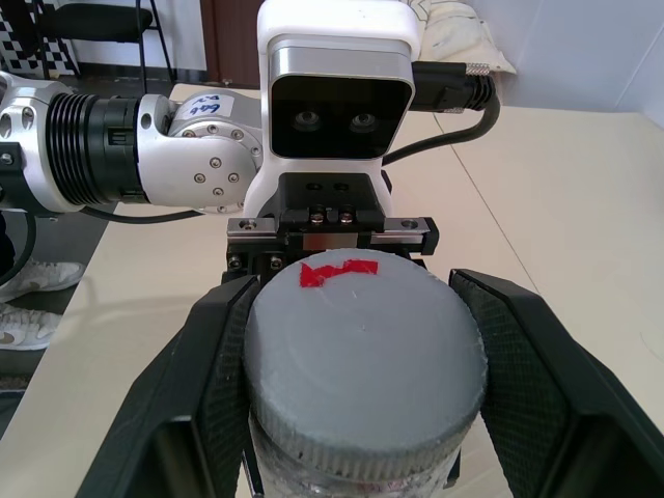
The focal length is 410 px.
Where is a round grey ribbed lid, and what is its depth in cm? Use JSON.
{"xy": [365, 363], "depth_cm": 7.5}
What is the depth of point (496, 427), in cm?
7.8
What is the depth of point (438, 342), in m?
0.079
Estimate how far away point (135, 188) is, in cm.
20.6
